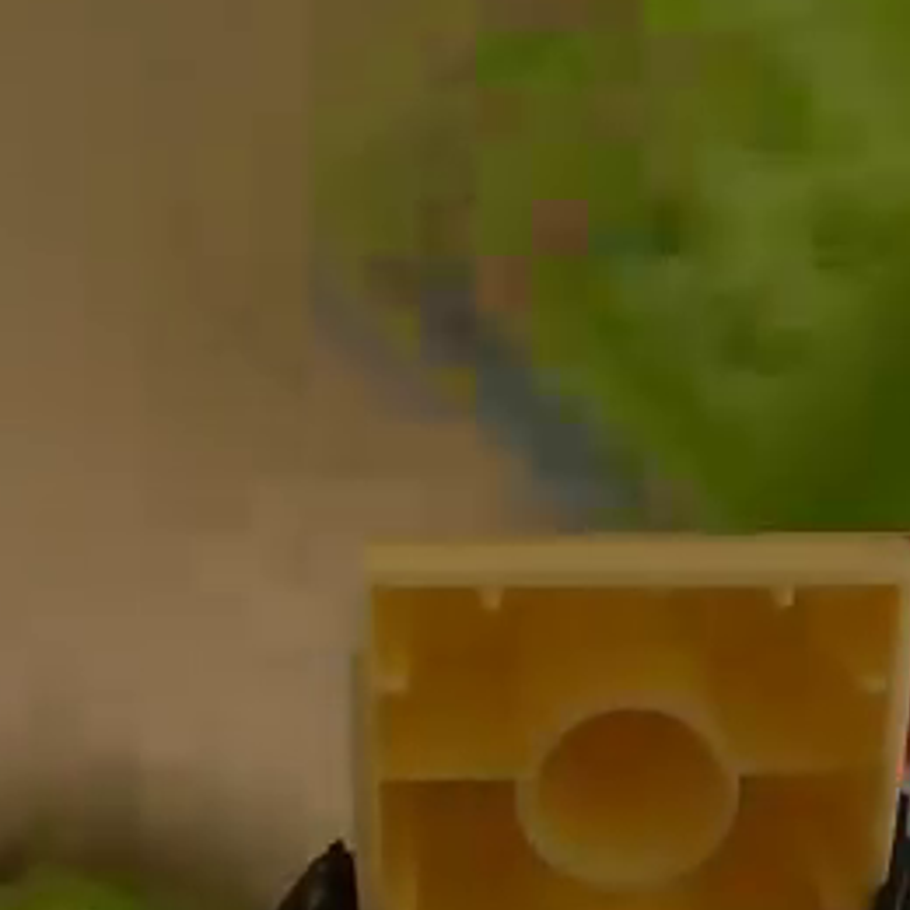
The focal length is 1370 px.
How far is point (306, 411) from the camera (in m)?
0.14
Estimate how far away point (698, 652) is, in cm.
7.9
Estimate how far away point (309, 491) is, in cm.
14.3
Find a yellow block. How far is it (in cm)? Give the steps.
Location: (621, 883)
Edges: (362, 899), (873, 899)
Size in pixels = 873 - 362 = 511 px
Physical size: about 3.0 cm
Distance = focal length * physical size / size in pixels = 1370 * 3.0 / 511 = 8.0 cm
